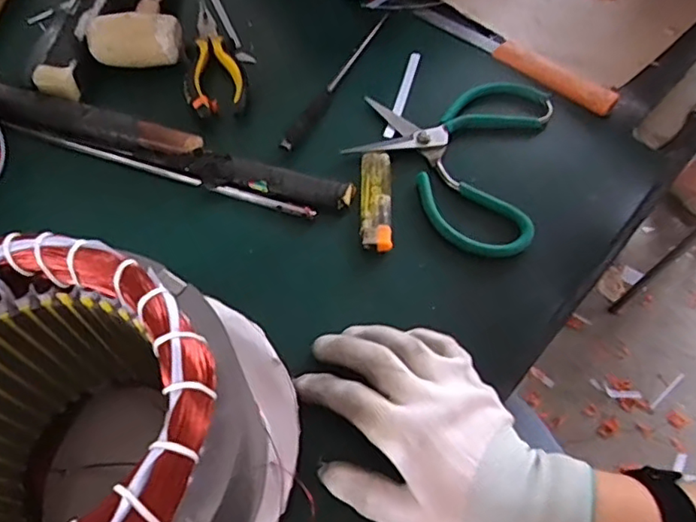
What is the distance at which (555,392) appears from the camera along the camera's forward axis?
1.189 meters

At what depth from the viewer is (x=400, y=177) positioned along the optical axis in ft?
1.512

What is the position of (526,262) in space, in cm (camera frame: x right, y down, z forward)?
(13.2, 0.1, 43.1)

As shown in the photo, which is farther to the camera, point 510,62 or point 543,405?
point 543,405

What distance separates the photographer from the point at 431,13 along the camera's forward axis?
1.927 feet

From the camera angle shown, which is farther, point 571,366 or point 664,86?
point 571,366

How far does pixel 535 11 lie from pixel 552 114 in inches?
6.15

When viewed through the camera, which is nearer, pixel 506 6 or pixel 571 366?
pixel 506 6

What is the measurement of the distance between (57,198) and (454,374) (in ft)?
1.104

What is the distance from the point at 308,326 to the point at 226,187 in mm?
136

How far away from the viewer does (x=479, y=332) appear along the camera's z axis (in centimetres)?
40.4

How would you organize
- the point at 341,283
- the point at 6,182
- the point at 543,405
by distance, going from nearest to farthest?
the point at 341,283 → the point at 6,182 → the point at 543,405

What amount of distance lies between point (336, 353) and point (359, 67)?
28.4 cm

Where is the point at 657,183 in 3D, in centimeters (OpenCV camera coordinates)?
(25.4, -6.3, 47.8)

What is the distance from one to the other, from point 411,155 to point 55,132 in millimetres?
291

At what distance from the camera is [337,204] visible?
446 millimetres

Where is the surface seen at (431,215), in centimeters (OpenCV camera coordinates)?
(6.4, -3.5, 44.3)

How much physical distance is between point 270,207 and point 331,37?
12.17 inches

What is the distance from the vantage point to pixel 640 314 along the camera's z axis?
133.1cm

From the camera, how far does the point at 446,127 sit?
48.3 centimetres

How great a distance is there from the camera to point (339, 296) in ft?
1.352

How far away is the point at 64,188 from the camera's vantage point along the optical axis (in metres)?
0.468

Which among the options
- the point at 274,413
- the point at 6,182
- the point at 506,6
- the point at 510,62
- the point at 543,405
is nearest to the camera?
the point at 274,413
